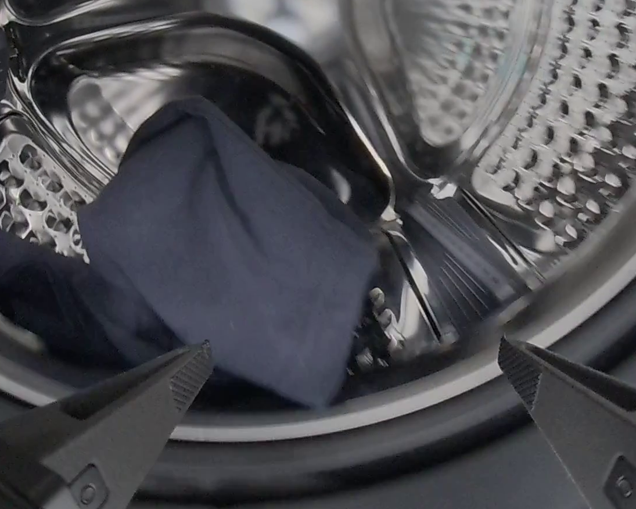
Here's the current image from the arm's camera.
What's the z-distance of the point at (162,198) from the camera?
13.6 cm.

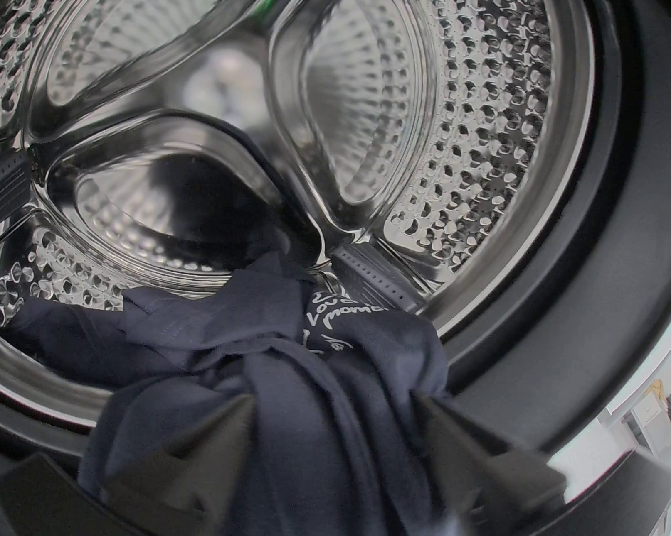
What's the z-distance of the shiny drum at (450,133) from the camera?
22.3 cm.

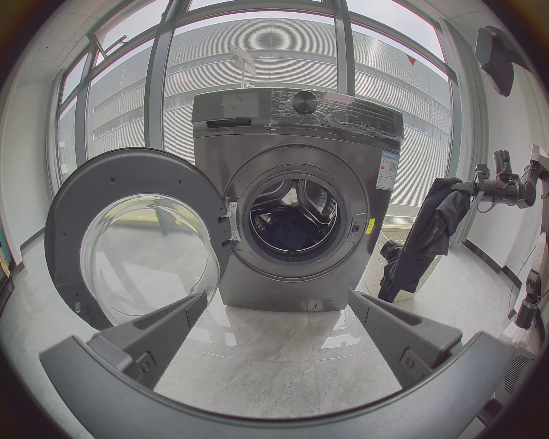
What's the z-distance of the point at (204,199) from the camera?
32.5 cm.

